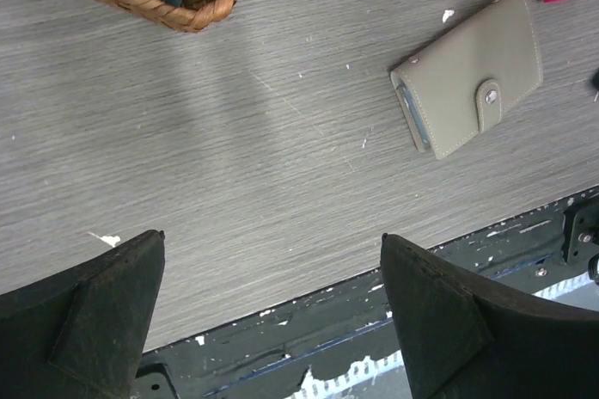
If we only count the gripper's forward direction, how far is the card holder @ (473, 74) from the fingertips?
154 mm
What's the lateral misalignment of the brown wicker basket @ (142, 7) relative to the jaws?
left: 49 mm
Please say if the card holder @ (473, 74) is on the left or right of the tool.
right
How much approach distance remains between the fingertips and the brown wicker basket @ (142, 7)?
61 mm
